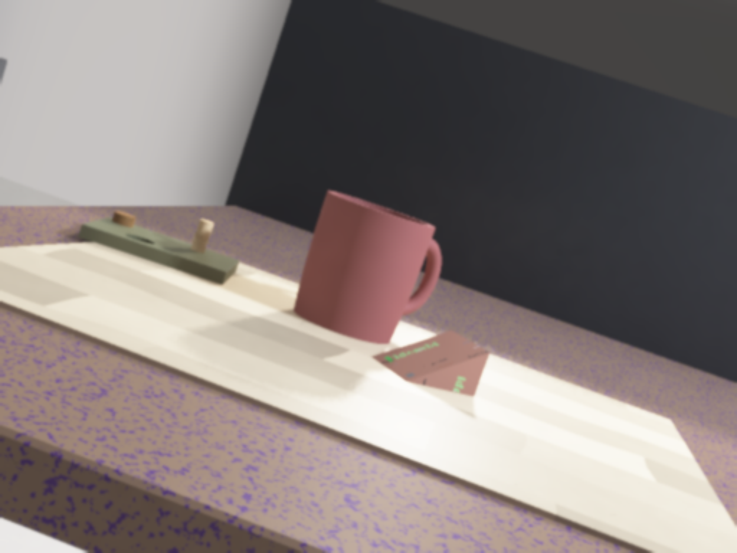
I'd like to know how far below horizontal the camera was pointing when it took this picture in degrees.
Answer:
6
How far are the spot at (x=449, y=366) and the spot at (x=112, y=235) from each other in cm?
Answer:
24.0
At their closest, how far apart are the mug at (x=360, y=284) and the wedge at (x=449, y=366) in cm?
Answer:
3.8
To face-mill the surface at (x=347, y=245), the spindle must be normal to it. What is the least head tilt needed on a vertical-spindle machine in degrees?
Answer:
89
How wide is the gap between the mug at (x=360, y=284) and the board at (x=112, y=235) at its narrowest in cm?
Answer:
4.7
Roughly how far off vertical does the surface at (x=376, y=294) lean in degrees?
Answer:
3
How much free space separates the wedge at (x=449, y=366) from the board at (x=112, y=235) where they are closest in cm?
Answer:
12.4
